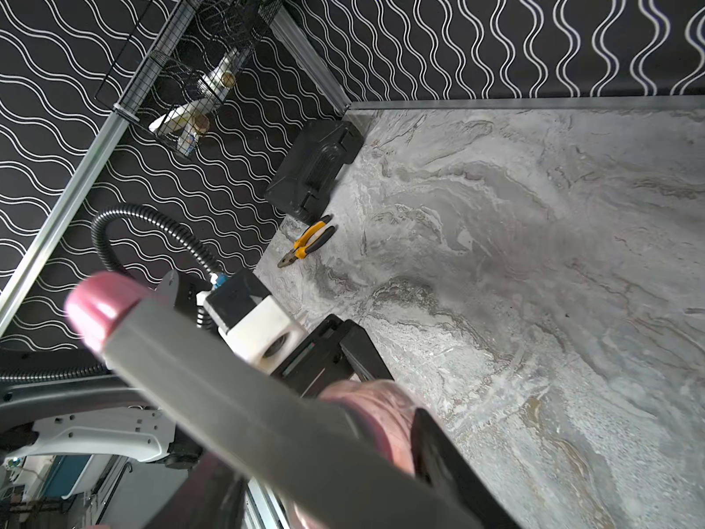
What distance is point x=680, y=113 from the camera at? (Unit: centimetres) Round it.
37 centimetres from the camera.
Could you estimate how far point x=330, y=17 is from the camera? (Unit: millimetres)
I'd estimate 615 millimetres.
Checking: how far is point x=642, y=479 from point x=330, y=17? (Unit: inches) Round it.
Roughly 32 inches in a straight line.
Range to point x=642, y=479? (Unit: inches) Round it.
I'd say 11 inches.
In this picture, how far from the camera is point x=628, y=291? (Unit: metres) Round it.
Around 0.34 metres.
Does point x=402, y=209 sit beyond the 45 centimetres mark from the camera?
yes
